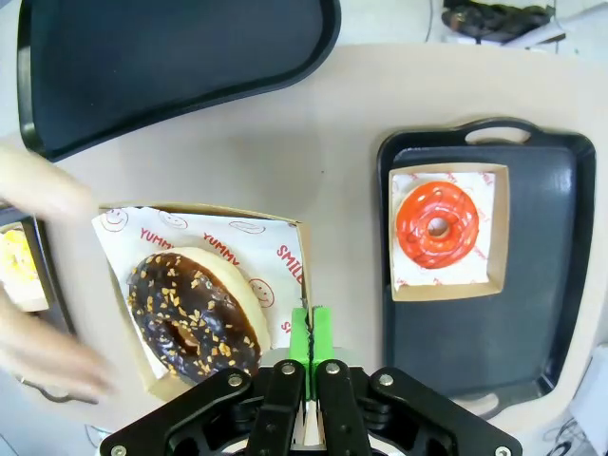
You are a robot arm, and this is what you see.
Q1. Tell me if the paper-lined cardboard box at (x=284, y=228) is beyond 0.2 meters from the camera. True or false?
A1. false

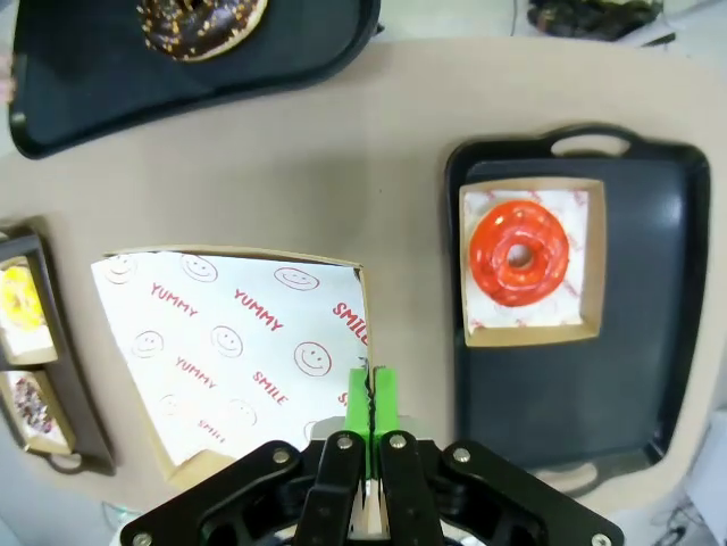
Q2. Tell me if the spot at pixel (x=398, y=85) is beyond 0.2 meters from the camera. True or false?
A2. true

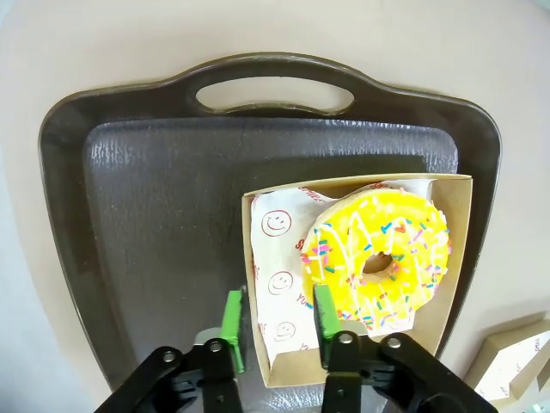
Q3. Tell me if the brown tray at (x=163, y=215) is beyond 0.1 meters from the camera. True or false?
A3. true

